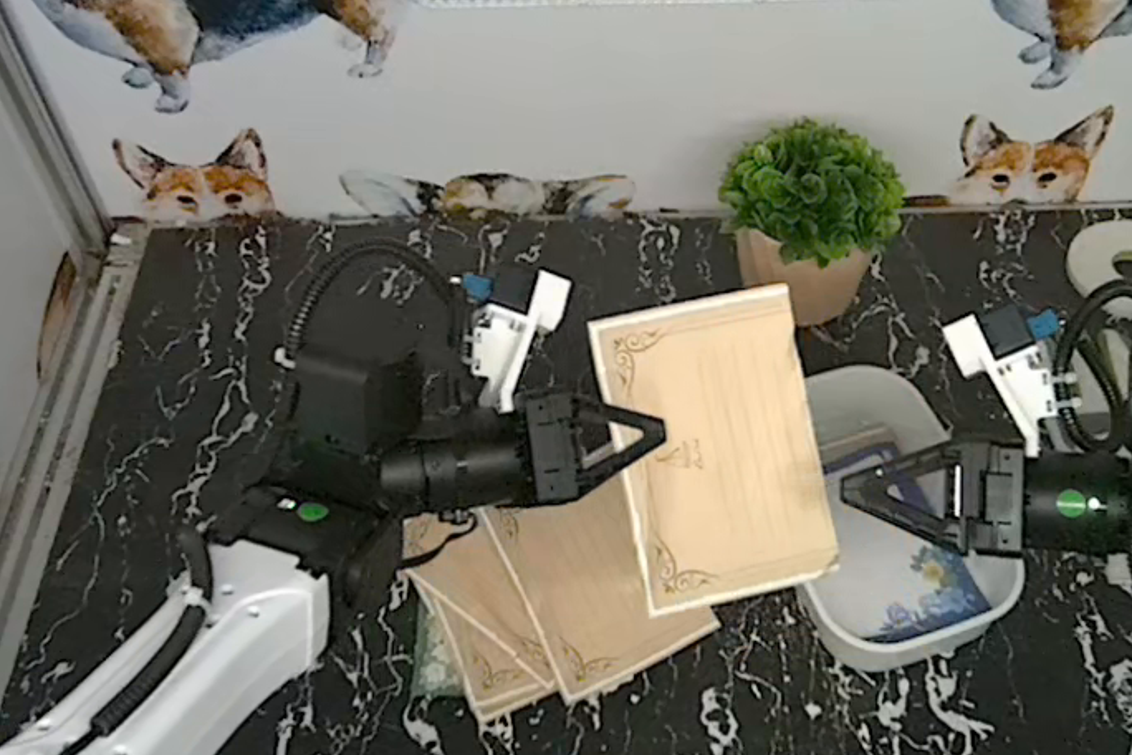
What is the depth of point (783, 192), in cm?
102.1
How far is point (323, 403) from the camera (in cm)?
64.1
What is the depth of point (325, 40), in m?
1.110
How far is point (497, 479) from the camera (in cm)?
70.0
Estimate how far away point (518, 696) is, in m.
0.917
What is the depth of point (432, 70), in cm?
115.2
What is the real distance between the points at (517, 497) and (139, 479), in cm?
49.2
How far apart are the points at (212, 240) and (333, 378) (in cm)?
67.3
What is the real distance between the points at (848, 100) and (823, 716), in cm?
56.8
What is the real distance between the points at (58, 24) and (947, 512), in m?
0.873
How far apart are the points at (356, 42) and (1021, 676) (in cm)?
77.1
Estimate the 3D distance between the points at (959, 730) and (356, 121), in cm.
74.2
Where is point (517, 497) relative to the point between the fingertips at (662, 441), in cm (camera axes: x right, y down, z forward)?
-8.5, 2.7, -5.6
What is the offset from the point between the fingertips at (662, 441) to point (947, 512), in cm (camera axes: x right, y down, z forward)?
15.4, 3.1, -8.7
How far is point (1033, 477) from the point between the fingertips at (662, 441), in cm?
21.9
